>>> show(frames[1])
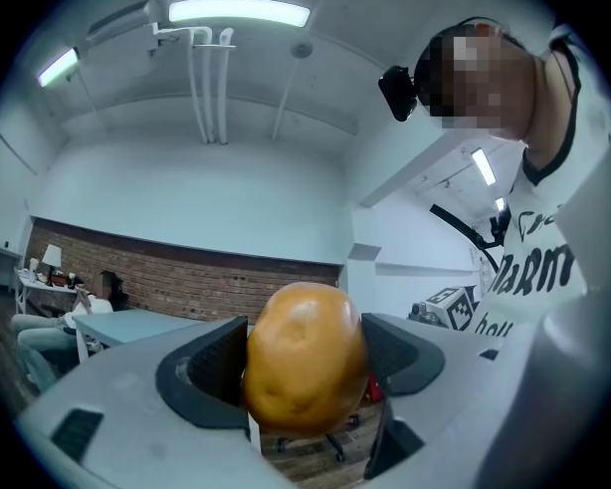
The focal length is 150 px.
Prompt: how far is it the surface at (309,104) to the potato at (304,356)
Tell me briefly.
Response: About 2.32 m, straight-line.

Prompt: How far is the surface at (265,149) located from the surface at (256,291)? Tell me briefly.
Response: About 1.72 m.

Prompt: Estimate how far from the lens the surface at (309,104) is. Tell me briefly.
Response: Roughly 1.48 m.

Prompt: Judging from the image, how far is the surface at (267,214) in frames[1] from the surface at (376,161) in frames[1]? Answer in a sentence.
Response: It comes to 1.29 m.

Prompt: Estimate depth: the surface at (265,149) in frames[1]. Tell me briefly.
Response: Close to 1.72 m.

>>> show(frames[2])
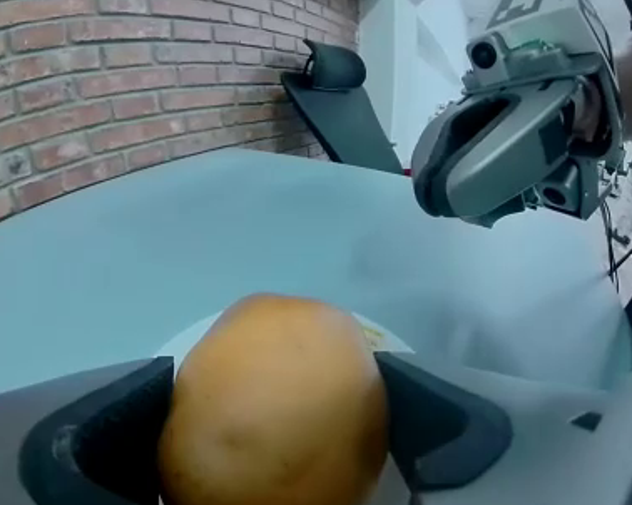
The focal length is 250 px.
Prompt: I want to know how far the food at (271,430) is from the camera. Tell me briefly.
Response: Looks like 0.06 m.

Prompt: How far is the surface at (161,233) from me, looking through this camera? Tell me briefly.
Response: Looks like 0.25 m.

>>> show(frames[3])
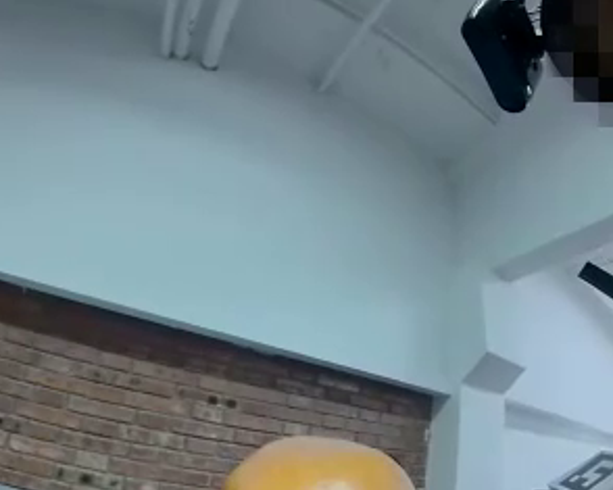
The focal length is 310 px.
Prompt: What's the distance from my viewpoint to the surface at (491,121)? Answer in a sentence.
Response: It's roughly 1.95 m from the lens.

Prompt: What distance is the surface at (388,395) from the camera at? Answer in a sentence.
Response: The surface at (388,395) sits about 1.36 m away.

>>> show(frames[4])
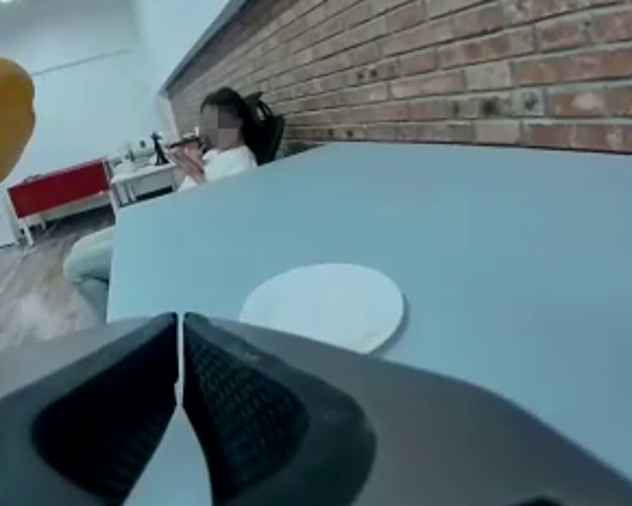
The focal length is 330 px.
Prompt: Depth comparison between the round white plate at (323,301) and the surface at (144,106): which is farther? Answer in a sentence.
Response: The surface at (144,106) is farther.

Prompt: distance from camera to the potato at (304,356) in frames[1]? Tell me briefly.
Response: 0.06 m.

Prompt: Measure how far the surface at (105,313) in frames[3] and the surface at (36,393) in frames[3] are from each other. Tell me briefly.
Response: Around 0.37 m.

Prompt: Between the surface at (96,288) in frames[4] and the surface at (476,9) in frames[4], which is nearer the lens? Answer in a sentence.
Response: The nearer one is the surface at (476,9) in frames[4].

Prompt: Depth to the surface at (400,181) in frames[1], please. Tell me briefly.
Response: Around 1.25 m.

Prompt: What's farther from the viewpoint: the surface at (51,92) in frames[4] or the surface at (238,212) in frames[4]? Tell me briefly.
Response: The surface at (51,92) in frames[4], I'd say.

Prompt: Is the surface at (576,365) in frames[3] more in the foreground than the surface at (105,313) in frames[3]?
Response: no

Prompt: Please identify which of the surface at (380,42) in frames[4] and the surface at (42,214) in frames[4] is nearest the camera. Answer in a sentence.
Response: It looks like the surface at (380,42) in frames[4] is nearer.

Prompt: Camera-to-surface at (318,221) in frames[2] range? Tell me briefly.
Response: Estimated at 0.29 m.

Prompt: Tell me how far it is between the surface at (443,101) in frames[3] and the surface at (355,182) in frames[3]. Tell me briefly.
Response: Estimated: 0.86 m.

